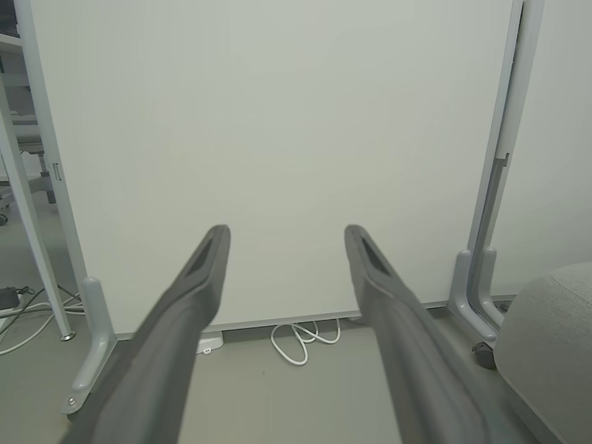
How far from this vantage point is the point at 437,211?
767 millimetres

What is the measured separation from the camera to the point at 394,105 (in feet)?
2.146

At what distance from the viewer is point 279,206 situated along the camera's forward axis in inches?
27.64

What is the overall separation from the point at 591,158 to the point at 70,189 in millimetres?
1286

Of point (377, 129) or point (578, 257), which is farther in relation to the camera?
point (578, 257)

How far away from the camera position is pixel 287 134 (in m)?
0.645

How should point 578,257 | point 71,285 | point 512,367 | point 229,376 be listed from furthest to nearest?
1. point 71,285
2. point 578,257
3. point 229,376
4. point 512,367

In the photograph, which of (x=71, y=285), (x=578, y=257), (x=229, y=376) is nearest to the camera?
(x=229, y=376)

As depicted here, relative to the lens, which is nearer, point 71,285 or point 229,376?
point 229,376

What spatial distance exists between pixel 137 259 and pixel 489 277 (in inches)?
37.16

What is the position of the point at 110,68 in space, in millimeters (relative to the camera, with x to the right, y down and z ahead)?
(-356, -295, 557)

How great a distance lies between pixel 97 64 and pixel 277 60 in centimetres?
34.7

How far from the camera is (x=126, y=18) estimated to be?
0.531 meters

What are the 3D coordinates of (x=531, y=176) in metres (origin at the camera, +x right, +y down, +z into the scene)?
(0.619, -0.119, 0.768)

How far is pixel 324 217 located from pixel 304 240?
0.076 m

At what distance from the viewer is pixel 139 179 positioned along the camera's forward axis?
0.638m

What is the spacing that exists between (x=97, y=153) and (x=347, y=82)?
21.32 inches

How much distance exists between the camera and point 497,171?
29.71 inches

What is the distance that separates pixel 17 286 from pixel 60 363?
59.7cm

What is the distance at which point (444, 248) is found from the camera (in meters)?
0.811

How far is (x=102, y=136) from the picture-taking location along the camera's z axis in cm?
59.7

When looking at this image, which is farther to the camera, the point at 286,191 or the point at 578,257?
the point at 578,257

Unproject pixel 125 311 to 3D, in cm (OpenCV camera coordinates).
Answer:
(-42.4, 22.4, 74.7)
